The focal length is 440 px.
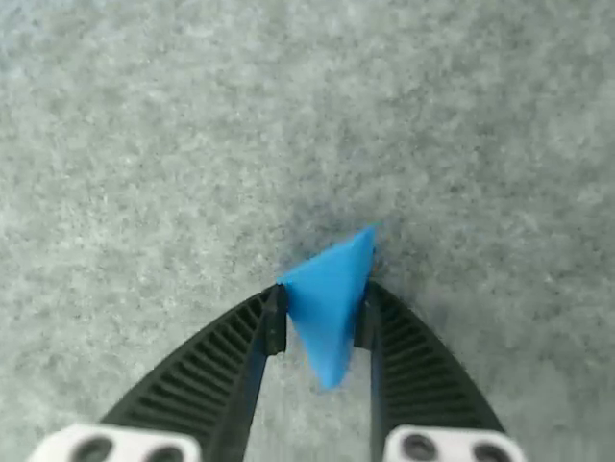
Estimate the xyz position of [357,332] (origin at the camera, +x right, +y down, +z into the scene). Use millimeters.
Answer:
(15, 28, 115)

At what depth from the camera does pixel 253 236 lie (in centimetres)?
12.9

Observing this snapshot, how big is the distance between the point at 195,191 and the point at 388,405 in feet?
0.270

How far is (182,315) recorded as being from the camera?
13.5cm

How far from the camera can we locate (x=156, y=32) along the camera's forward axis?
132 mm

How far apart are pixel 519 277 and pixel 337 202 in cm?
5.1

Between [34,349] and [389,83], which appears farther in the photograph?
[34,349]

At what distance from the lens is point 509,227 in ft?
0.371

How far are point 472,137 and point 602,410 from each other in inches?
3.00

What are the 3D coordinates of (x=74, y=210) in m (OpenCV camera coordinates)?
(-0.074, -0.005, 0.142)

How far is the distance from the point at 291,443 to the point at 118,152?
0.103 m

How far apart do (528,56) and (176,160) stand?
10.0cm

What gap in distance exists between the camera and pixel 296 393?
0.128 meters

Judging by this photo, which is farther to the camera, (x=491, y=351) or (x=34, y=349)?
(x=34, y=349)

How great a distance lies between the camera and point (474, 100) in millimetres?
113

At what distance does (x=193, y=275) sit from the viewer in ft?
0.439

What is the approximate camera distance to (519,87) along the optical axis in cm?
11.0

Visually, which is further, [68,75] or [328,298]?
[68,75]

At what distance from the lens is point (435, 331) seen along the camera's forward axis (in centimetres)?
11.9

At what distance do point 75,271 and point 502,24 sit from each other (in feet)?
0.475

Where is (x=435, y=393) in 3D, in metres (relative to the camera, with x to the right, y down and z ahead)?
(0.026, 0.033, 0.087)
